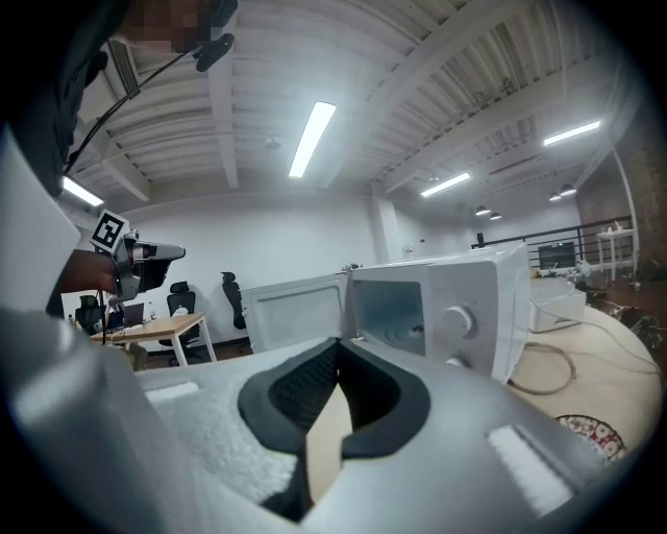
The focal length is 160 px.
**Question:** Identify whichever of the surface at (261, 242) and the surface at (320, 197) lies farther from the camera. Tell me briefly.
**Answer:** Probably the surface at (320, 197).

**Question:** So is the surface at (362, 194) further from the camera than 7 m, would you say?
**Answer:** nope

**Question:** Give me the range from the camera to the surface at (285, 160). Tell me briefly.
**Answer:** Estimated at 2.33 m.

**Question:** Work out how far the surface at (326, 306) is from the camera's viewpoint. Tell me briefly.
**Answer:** Approximately 0.50 m.

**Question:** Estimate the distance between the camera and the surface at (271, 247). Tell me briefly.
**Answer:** I'd estimate 2.67 m.

